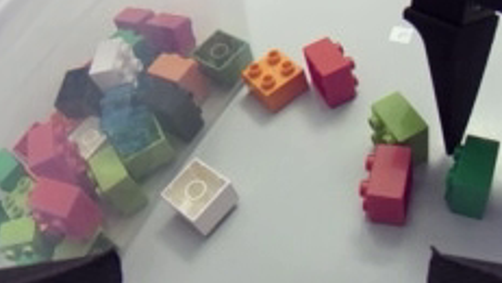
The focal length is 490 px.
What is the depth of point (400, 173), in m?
0.243
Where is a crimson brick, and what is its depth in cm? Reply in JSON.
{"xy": [329, 72], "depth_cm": 29.7}
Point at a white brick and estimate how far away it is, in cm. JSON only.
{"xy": [201, 197], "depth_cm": 27.9}
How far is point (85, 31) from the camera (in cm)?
20.9
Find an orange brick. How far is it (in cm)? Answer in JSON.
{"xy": [274, 79], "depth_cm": 31.7}
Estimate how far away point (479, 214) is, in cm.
24.6
